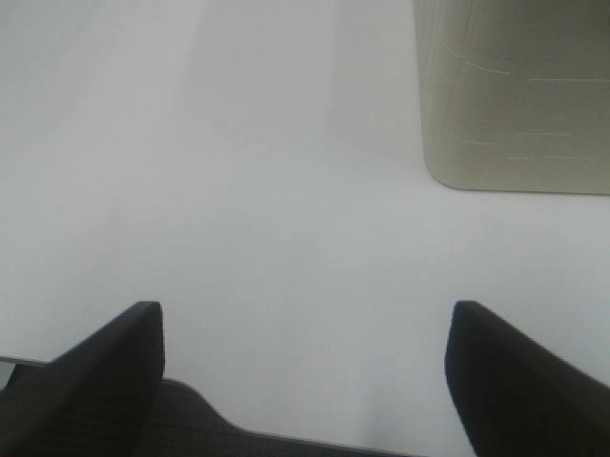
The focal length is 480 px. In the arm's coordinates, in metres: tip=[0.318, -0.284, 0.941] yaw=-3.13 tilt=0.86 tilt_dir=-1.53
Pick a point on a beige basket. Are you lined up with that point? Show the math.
Beige basket: at (515, 95)
Spot straight below the gripper: (307, 419)
Gap right in the picture: about 0.131 m
Gap up in the picture: about 0.176 m
Picture right, in the arm's axes = (cos(yaw), sin(yaw)) = (cos(-3.13), sin(-3.13)) = (-1.000, -0.012)
Picture up, in the arm's axes = (-sin(yaw), cos(yaw)) = (0.012, -1.000)
Move = gap right * picture right + gap up * picture up = 0.131 * (-1.000, -0.012) + 0.176 * (0.012, -1.000) = (-0.129, -0.178) m
Goal = tip + move = (0.318, -0.284) + (-0.129, -0.178) = (0.189, -0.462) m
Distance to move = sqrt((-0.129)^2 + (-0.178)^2) = 0.220 m
Lined up (within 0.02 m)? 0.220 >= 0.02, so no
